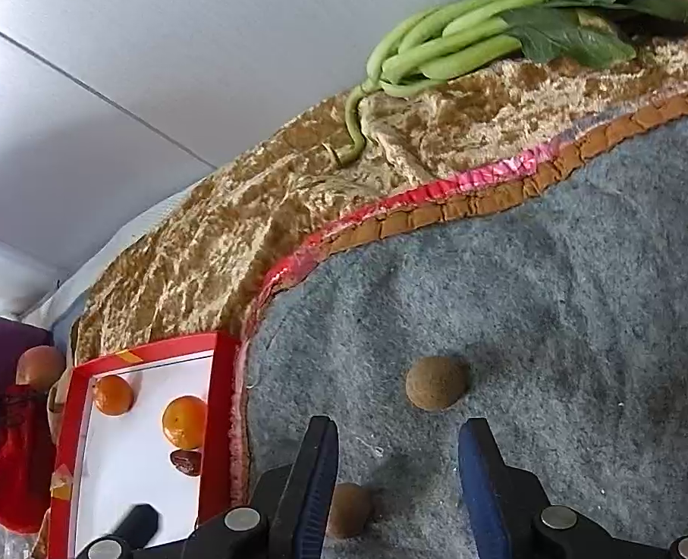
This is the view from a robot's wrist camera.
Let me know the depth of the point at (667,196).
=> Around 13.6 centimetres.
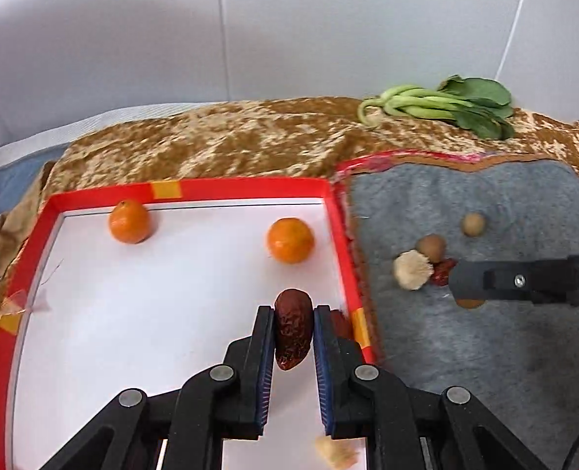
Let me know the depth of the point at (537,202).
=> Around 25.7 centimetres.
